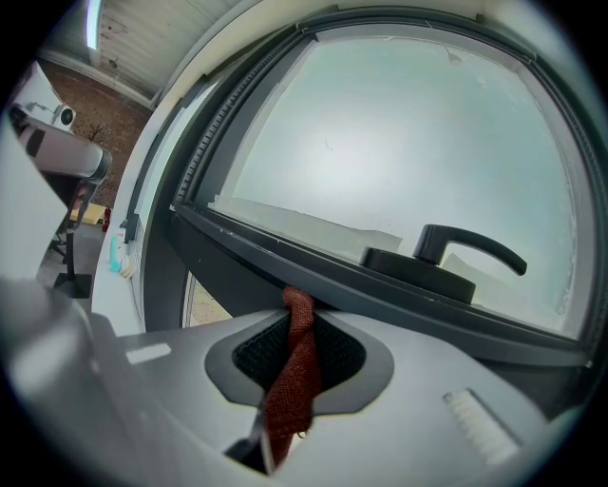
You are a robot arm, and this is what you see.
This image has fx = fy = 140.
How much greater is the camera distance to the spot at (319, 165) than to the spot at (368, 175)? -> About 3.2 centimetres further away.
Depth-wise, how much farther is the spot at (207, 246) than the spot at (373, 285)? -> 8.1 centimetres.
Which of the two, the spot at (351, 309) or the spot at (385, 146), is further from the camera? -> The more distant is the spot at (385, 146).
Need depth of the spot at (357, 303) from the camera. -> Roughly 8.5 centimetres from the viewpoint.
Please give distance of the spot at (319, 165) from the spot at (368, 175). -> Around 7.5 centimetres.
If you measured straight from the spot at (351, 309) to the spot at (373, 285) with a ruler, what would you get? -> That's roughly 2.8 centimetres.
